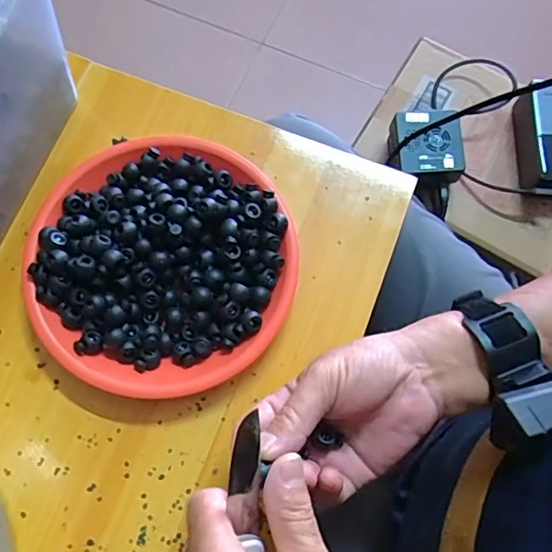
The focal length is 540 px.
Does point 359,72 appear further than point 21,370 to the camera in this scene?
Yes

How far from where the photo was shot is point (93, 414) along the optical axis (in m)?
0.387

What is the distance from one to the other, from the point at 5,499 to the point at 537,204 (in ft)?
1.988

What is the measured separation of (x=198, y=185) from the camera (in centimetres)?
41.2

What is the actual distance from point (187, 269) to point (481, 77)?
486 mm

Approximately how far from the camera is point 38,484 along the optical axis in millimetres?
372

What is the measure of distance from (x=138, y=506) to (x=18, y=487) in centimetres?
8.4

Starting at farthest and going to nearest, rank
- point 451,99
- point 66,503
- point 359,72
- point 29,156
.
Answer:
point 359,72, point 451,99, point 29,156, point 66,503

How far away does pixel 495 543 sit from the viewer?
302 millimetres

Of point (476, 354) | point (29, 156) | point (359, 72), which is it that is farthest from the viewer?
point (359, 72)

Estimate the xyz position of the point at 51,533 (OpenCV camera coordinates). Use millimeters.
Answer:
(-152, 174, 364)

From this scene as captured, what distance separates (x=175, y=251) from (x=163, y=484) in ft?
0.541

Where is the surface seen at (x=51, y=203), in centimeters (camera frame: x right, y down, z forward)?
(-16.7, -5.4, 40.0)

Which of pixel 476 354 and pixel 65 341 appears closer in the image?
pixel 476 354

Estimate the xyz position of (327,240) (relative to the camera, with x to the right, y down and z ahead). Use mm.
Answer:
(41, -29, 428)

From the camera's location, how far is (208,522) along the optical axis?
0.892ft

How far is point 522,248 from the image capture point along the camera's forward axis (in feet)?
2.019

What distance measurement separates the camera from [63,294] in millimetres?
381

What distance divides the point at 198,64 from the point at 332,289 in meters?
0.757

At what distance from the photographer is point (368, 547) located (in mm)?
446

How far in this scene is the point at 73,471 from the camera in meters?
0.376

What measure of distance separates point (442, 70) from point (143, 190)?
46.0 cm
